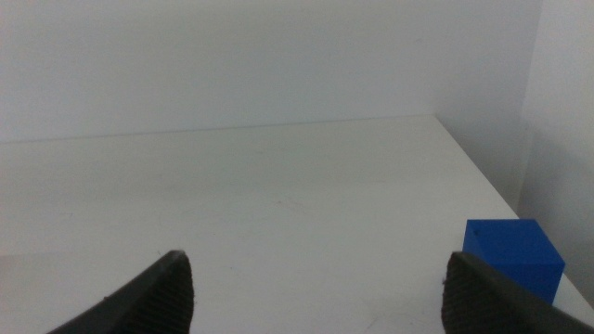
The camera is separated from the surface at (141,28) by 0.58 meters.
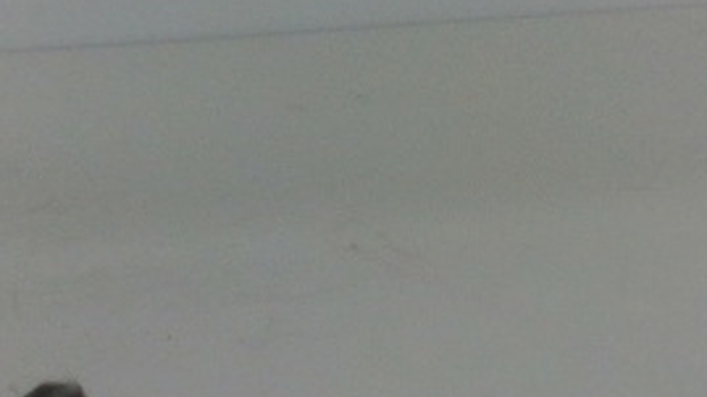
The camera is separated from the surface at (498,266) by 0.44 meters.
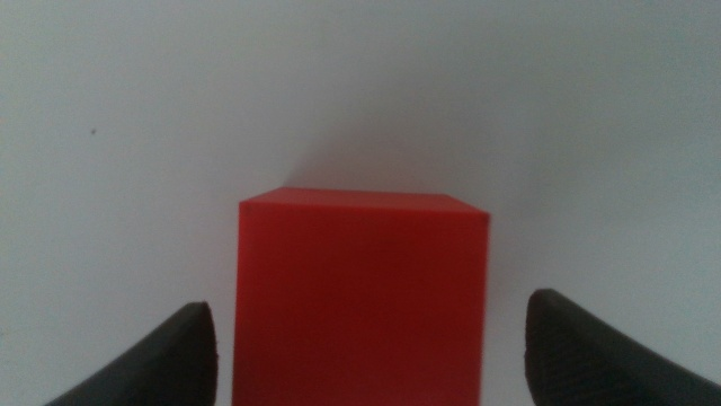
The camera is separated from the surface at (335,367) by 0.11 meters.
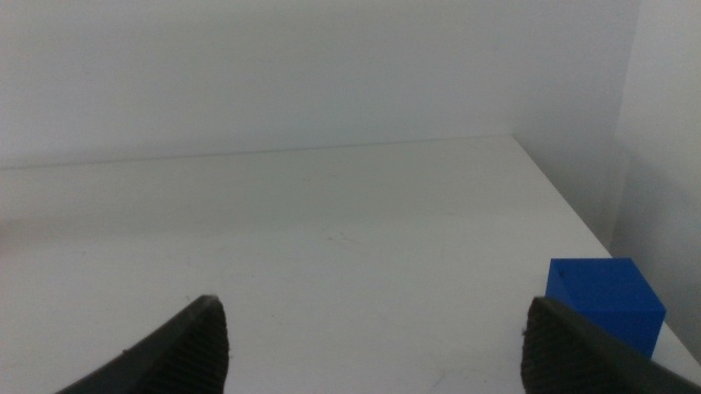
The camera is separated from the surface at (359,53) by 0.60 meters.
